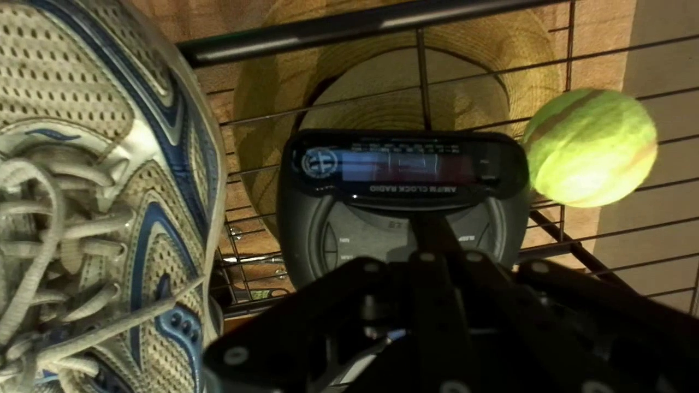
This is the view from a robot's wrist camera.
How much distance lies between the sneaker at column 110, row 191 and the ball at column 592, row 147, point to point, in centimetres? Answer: Best guess: 23.0 centimeters.
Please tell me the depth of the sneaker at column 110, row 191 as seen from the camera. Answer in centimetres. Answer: It's roughly 17.5 centimeters from the lens.
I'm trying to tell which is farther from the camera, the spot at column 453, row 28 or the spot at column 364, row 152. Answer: My answer is the spot at column 453, row 28.
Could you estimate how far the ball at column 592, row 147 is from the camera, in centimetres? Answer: Close to 20.4 centimeters.
